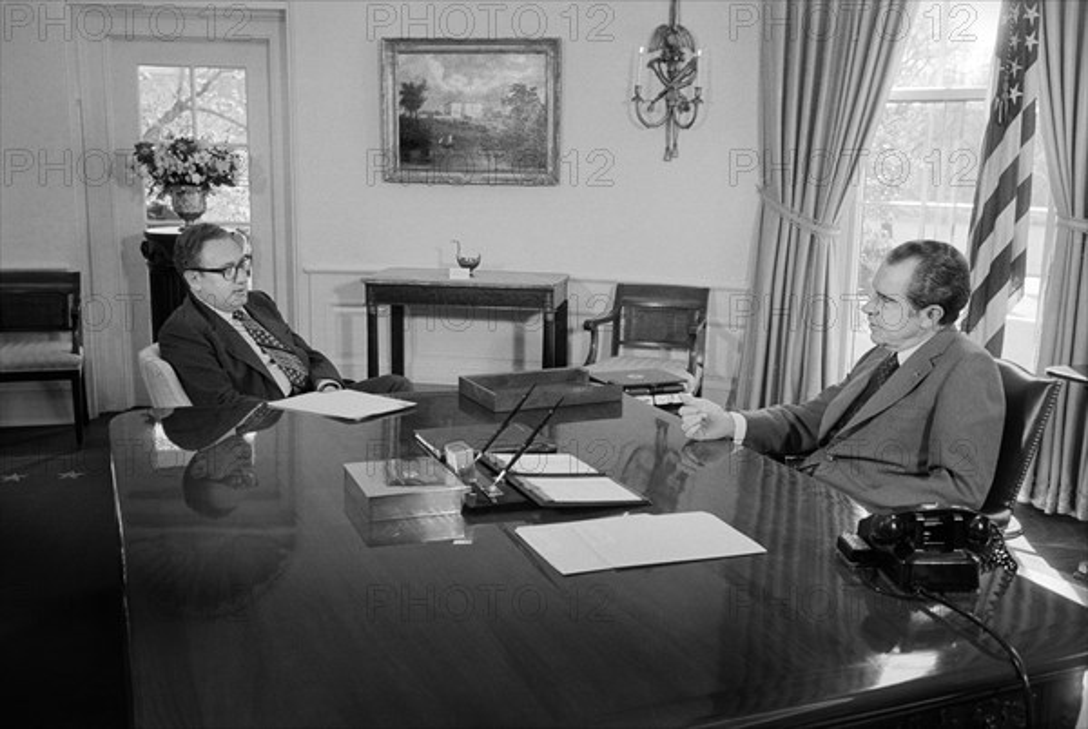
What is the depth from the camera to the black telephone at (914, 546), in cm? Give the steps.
Edge pixels: (842, 556), (1005, 548)
Actual span parallel to the image plane ≈ 26.5 cm
Apparent span = √((1005 - 842)² + (556 - 548)²) = 163 px
Focal length ≈ 1070 px
Distance from the camera = focal length × actual span / apparent span = 1070 × 26.5 / 163 = 174.0 cm
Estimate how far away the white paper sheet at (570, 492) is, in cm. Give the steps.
Edge pixels: (512, 481), (645, 499)
Actual span parallel to the image plane ≈ 27.2 cm
Apparent span = √((645 - 512)² + (499 - 481)²) = 134 px
Distance from the camera = focal length × actual span / apparent span = 1070 × 27.2 / 134 = 217.2 cm
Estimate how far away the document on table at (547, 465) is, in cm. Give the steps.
Edge pixels: (487, 464), (588, 464)
Actual span parallel to the image plane ≈ 22.4 cm
Apparent span = 588 - 487 = 101 px
Distance from the camera = focal length × actual span / apparent span = 1070 × 22.4 / 101 = 237.3 cm
